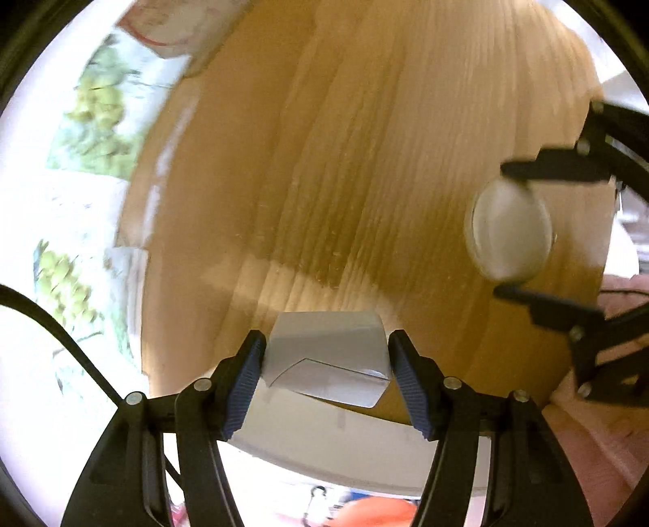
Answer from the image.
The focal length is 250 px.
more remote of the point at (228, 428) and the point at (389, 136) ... The point at (389, 136)
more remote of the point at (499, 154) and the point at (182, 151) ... The point at (182, 151)
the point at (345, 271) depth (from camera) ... 15.9 cm
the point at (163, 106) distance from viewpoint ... 15.6 cm
